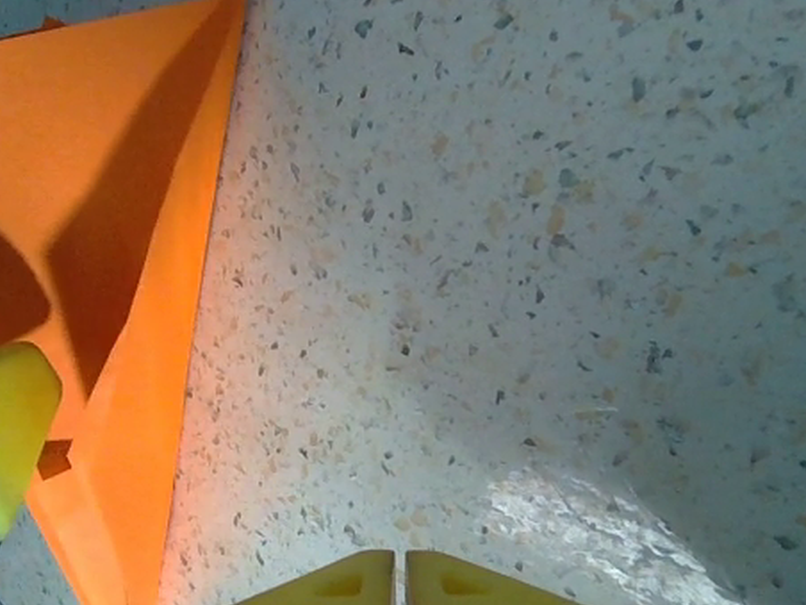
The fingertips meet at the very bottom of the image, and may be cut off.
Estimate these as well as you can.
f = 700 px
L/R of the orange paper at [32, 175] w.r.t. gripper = Left
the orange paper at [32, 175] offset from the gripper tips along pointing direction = 4 inches
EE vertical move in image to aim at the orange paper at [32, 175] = Up
